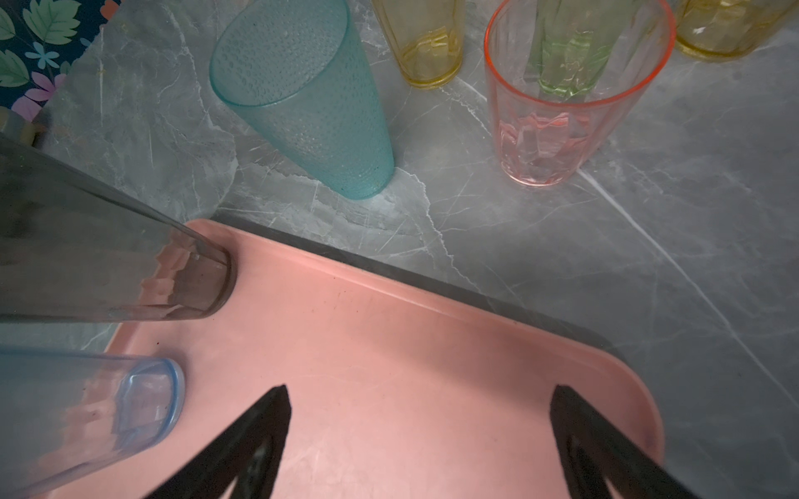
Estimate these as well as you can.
Sideways direction to move the gripper away from the teal tumbler at <328, 130>? Answer in JSON.

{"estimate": "right"}

Direction in the image for moving the tray at <420, 381> to the teal tumbler at <328, 130>? Answer up or down. Answer in JSON.

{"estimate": "up"}

